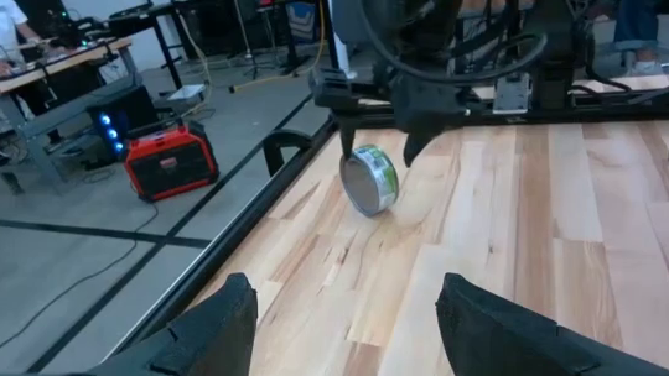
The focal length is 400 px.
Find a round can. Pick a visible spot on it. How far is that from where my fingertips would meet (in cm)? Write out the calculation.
Where the fingertips would meet: pixel (345, 297), depth ≈ 11.0 cm
Round can: pixel (369, 177), depth ≈ 47.6 cm
Ahead = object depth − fingertip depth = 47.6 − 11.0 = 36.6 cm
Right of the fingertips ≈ 6.3 cm
Down from the fingertips ≈ -7.8 cm
Total distance = √(ahead² + right² + down²) = √(36.6² + 6.3² + (-7.8)²) = 37.9 cm
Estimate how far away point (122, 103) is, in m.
3.34
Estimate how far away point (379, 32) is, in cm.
30.0
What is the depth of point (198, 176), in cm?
268.7
